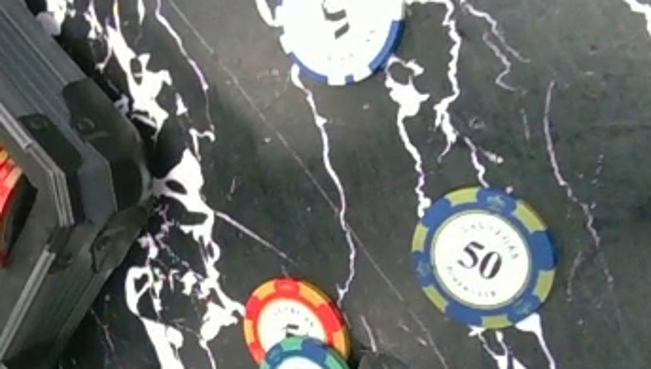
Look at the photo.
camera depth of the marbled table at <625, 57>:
21 centimetres
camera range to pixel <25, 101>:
26 centimetres
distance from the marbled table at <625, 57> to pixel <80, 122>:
16 centimetres
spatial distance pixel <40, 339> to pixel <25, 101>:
9 centimetres
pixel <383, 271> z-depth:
25 centimetres
